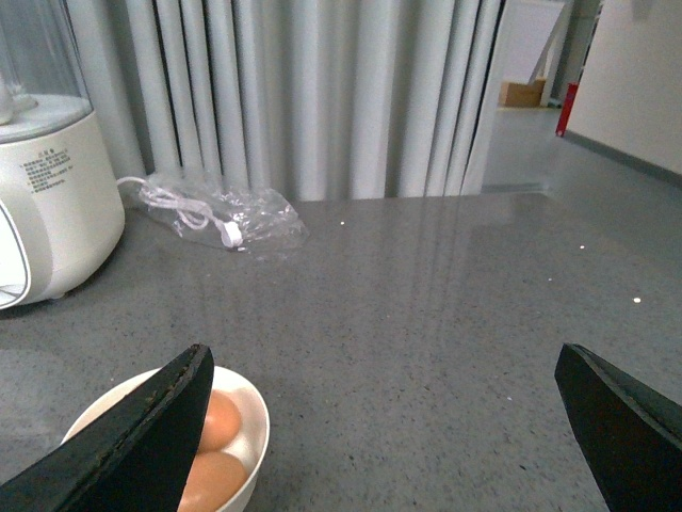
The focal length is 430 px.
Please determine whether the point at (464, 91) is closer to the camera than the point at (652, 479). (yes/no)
no
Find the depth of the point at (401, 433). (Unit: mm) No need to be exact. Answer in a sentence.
From the look of it, the point at (401, 433) is 311 mm from the camera.
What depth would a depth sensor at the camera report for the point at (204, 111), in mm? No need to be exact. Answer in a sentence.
The z-distance from the camera to the point at (204, 111) is 584 mm.
